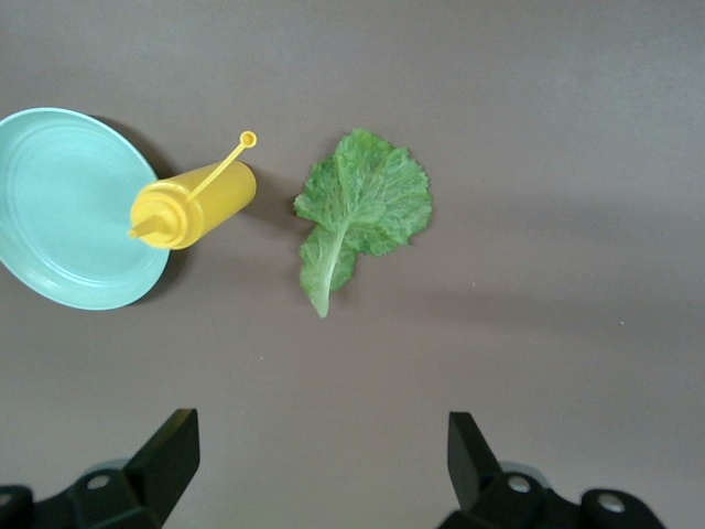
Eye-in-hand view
the fingertips are the origin. camera axes are x right, y down, z forward. where is the yellow squeeze bottle, in mm?
[-100, -96, 105]
